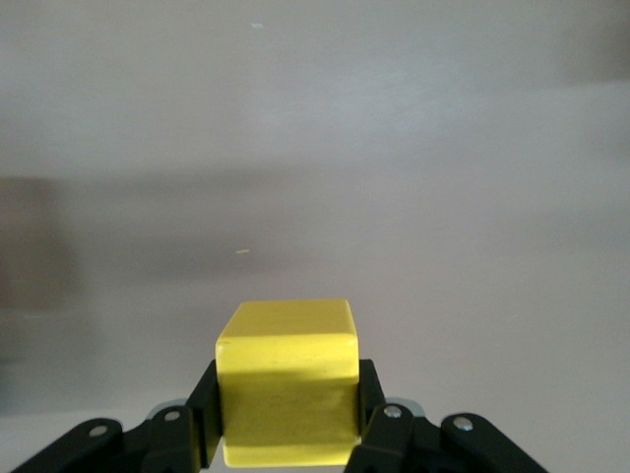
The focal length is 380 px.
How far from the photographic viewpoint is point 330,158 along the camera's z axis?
470 millimetres

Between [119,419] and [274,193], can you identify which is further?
[119,419]

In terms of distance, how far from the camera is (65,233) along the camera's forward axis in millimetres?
493

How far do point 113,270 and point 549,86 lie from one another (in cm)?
59.6

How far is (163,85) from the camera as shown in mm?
445

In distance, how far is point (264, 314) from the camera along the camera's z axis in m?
0.16

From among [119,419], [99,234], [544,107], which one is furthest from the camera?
[119,419]

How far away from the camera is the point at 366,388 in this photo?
0.13 m

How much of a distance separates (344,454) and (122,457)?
7.4 centimetres

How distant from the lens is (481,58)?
43.9cm

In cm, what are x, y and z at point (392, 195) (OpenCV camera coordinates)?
(9.5, -5.4, 48.3)

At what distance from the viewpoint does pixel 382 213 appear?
1.606 feet

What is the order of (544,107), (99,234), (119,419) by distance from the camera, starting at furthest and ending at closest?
(119,419) > (99,234) > (544,107)

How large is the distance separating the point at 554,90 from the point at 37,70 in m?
0.61

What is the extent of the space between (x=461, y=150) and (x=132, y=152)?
405mm

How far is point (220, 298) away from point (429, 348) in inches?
11.98

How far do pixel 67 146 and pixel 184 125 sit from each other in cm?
14.9

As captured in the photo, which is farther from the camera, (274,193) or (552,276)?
(552,276)

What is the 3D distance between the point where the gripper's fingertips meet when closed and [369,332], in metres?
0.39

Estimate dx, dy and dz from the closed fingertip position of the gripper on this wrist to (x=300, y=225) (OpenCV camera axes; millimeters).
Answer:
(-11, -76, 329)

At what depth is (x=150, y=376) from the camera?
21.80 inches

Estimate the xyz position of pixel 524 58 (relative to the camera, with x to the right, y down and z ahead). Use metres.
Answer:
(0.241, -0.209, 0.440)

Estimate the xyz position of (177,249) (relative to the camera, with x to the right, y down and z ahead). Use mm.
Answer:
(-184, 15, 501)

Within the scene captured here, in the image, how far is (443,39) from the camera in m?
0.43

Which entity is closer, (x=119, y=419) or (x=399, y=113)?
(x=399, y=113)

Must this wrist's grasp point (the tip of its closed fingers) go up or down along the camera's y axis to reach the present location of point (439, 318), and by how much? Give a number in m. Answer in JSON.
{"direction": "down", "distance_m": 0.053}

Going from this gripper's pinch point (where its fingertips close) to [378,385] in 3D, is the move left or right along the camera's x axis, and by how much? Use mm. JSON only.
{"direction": "right", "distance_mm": 32}
